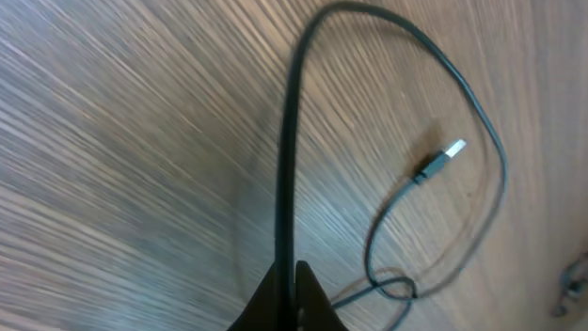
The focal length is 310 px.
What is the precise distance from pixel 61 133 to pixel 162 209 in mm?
40

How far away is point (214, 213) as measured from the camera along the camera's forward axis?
12.5 cm

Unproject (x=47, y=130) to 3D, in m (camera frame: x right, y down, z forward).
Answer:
(-0.072, -0.010, 0.088)

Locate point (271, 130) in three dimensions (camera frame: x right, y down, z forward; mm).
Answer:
(-9, -14, 124)

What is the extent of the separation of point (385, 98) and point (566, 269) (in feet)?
1.692

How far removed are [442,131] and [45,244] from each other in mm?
194

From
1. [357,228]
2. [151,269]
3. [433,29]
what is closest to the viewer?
[151,269]

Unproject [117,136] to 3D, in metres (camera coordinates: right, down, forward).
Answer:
(-0.057, -0.009, 0.097)

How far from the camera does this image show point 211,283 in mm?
137

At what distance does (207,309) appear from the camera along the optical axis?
0.463 ft

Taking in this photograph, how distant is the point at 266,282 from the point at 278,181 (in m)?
0.060

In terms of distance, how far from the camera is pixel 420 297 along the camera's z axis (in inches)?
9.69

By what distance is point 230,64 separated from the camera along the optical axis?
0.351 feet

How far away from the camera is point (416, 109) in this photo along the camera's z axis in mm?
163

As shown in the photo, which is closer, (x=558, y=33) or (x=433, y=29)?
(x=433, y=29)

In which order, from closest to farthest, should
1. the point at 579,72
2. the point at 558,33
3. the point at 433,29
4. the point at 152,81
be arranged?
the point at 152,81
the point at 433,29
the point at 558,33
the point at 579,72

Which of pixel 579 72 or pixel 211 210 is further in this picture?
pixel 579 72

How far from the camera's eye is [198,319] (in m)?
0.141

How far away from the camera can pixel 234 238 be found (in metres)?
0.134

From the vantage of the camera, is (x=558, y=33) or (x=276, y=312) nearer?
(x=276, y=312)

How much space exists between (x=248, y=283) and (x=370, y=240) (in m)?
0.078

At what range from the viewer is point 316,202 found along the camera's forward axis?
151 mm

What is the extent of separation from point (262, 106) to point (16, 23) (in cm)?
7.2
